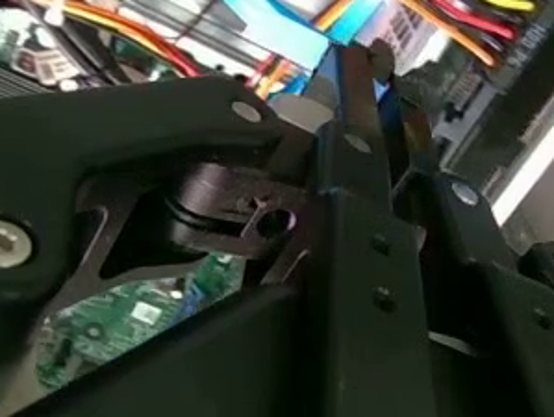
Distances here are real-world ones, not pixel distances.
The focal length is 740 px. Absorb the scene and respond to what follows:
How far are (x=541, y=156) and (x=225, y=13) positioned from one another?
0.181m

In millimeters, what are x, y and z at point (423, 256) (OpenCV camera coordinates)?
(23, 8, 116)

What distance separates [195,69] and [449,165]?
0.350ft

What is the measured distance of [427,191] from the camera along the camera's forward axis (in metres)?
0.123

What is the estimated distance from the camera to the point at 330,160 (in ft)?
0.364

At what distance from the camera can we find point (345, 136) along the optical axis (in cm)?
12.0

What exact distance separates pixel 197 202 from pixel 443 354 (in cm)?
4.0

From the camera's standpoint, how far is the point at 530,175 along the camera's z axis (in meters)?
0.187

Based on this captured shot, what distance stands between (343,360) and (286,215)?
0.046 m

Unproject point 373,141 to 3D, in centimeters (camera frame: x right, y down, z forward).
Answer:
(1.6, -1.1, 12.1)

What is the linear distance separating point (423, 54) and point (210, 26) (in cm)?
16.7

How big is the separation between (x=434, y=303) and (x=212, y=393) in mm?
47

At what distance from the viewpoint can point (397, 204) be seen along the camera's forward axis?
127mm

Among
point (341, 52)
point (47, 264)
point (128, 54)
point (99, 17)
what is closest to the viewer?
point (47, 264)

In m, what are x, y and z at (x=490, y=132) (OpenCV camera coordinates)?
(0.054, -0.019, 0.182)

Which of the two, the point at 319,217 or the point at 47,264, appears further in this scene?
the point at 319,217

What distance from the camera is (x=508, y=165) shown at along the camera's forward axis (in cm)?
18.8

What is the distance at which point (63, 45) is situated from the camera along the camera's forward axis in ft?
0.792

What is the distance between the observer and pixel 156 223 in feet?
0.355

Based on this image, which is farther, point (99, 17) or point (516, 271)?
point (99, 17)

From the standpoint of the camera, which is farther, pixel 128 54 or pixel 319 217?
pixel 128 54

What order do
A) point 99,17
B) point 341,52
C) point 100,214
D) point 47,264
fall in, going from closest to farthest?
point 47,264 → point 100,214 → point 341,52 → point 99,17

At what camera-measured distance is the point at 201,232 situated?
0.361 ft
